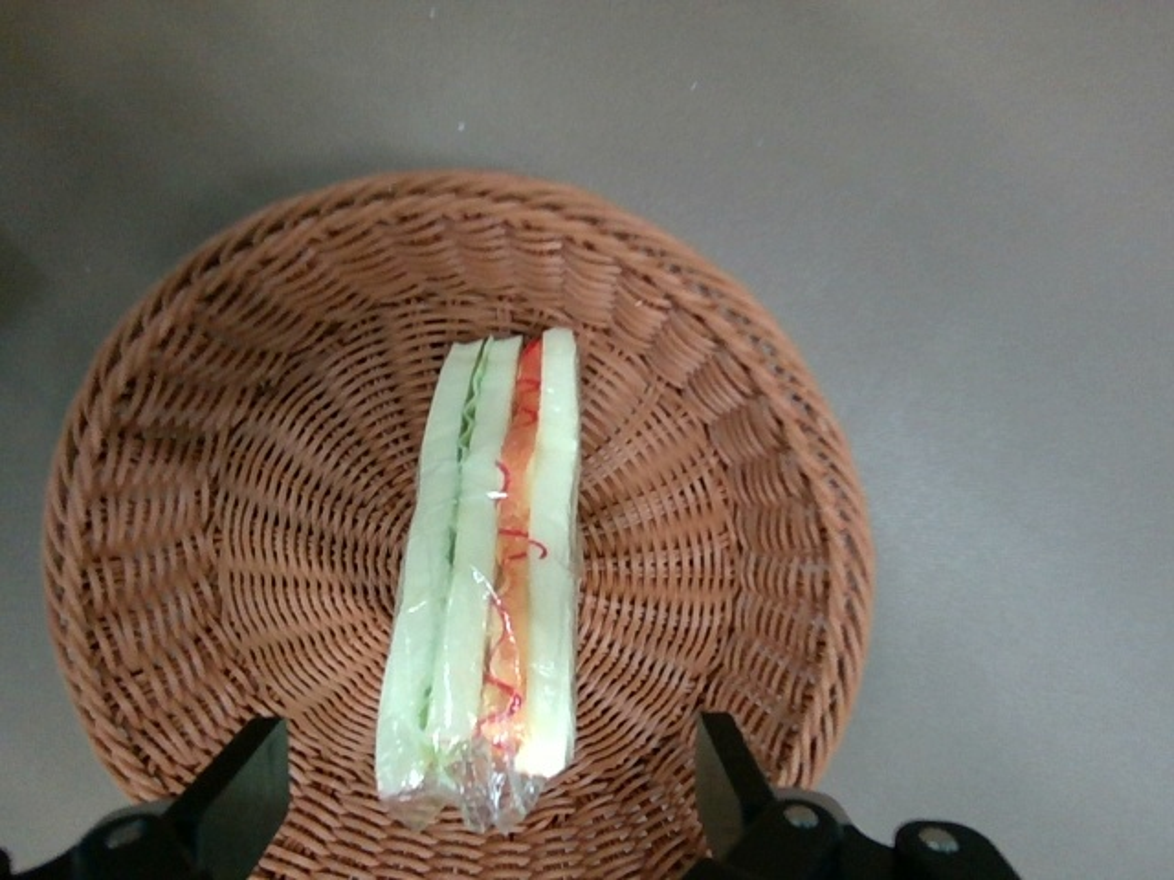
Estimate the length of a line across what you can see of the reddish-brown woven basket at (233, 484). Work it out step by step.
Actual span ≈ 28.3 cm
Opposite edges: (46, 525), (864, 525)
Apparent span = 864 − 46 = 818 px
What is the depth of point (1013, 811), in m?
0.312
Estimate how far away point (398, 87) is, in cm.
27.2
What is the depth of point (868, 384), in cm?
28.5
